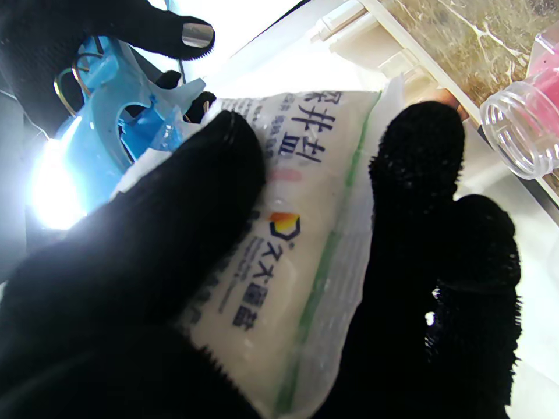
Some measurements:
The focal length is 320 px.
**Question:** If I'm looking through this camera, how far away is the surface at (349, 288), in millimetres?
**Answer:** 74 millimetres

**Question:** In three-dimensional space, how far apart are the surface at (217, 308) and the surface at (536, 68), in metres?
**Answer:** 0.187 metres

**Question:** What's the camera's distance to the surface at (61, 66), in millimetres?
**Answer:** 164 millimetres

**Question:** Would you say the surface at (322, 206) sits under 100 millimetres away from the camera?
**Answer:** yes

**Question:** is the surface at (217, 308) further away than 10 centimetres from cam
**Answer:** no

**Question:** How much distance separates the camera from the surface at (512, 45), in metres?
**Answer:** 0.350 metres

